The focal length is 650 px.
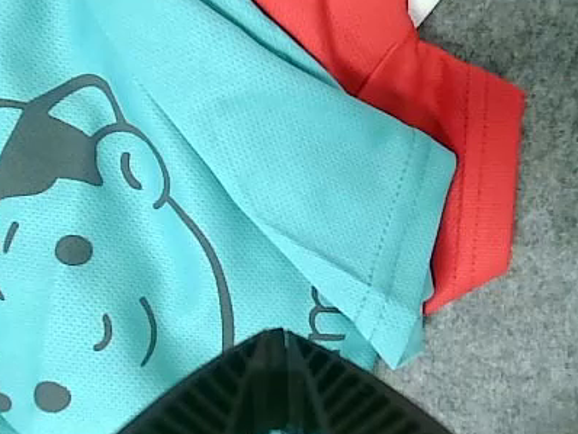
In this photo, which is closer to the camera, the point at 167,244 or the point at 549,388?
the point at 167,244

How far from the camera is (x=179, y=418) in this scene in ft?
0.332

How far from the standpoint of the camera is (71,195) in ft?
0.622

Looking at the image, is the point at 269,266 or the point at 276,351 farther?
the point at 269,266

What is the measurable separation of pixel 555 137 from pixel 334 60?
0.259 ft

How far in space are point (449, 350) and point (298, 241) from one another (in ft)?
0.250

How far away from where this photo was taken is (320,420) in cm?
10.1

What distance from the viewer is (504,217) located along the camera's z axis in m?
0.203

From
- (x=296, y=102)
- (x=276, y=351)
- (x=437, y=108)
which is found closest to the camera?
(x=276, y=351)

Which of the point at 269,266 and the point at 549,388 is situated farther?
the point at 549,388

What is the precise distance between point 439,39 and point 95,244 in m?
0.124

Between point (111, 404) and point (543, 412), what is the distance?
145 mm

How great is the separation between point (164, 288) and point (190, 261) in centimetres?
1.2

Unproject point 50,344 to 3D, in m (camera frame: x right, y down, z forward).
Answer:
(-0.068, 0.036, 0.190)

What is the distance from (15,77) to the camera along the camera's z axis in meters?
0.189

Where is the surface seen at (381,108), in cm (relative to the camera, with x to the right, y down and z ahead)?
(2.8, -3.3, 20.0)

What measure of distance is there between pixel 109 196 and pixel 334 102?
0.230ft

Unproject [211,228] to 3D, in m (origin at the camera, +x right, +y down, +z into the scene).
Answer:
(-0.022, 0.003, 0.191)

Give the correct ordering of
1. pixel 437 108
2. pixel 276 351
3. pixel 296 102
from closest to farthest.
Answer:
pixel 276 351 < pixel 296 102 < pixel 437 108

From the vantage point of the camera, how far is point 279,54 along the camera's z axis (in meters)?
0.179

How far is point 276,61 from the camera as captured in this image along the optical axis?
0.582ft

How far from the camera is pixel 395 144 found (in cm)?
19.3

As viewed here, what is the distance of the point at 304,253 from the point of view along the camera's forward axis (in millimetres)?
189
